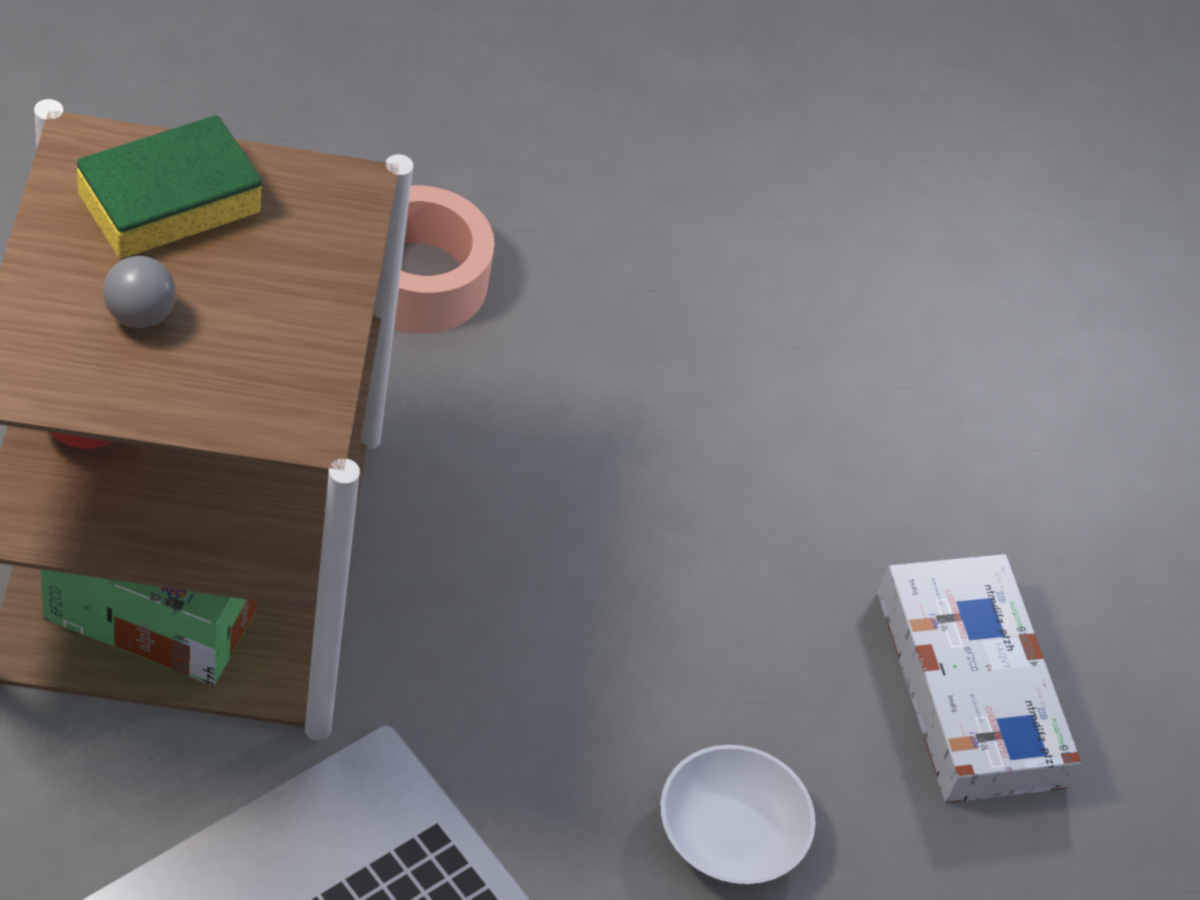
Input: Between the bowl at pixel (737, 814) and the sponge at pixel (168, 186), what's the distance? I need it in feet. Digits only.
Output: 1.8
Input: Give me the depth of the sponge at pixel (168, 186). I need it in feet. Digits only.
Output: 5.0
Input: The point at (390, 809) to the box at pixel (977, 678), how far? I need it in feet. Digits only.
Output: 1.4
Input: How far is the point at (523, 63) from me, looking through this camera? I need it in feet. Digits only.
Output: 6.9
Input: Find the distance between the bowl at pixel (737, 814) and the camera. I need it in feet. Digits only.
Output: 5.6
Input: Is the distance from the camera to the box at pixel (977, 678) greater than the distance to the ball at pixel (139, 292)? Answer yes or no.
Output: yes
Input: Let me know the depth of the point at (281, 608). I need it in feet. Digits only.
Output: 5.7
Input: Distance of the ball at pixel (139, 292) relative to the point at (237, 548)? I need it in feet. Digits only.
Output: 0.7
